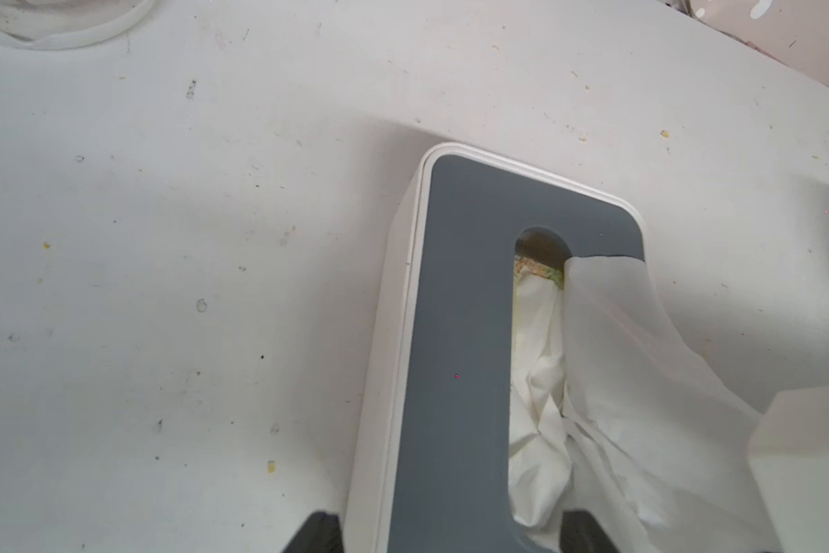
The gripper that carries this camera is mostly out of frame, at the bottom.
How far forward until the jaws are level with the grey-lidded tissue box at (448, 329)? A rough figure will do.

9 cm

